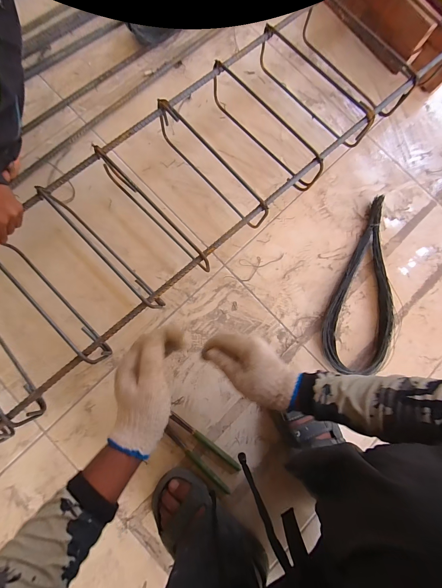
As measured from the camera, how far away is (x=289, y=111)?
2.116 ft

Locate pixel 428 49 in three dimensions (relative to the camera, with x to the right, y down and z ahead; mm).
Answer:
(507, -601, 612)

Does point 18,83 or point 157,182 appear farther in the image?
point 157,182

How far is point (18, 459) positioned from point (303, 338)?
628mm

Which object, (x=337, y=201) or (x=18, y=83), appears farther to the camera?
(x=337, y=201)

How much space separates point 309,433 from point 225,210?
50.1 cm

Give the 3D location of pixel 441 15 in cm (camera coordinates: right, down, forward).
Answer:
(49.7, -62.9, 56.3)

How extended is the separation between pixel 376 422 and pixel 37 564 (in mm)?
362

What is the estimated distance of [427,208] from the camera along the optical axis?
619 millimetres

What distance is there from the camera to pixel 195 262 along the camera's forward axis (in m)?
0.44

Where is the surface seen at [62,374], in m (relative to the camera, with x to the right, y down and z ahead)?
(-0.255, 0.129, 0.402)

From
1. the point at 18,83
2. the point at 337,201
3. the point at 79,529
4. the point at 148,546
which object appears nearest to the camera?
the point at 79,529

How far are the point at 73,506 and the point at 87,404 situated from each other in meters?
0.30

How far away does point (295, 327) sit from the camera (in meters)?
0.56

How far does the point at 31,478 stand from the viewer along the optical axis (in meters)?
0.49

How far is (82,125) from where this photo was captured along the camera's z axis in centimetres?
61.1

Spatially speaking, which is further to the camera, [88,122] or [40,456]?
[88,122]

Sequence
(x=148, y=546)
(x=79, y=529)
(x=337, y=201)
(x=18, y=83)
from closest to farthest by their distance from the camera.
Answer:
(x=79, y=529), (x=18, y=83), (x=148, y=546), (x=337, y=201)

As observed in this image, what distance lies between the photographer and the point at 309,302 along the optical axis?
22.60 inches

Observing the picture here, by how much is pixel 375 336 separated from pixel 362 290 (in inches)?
4.26

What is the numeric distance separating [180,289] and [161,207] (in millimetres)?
196

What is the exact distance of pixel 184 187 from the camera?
0.60 metres

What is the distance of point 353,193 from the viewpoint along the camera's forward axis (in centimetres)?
61.3
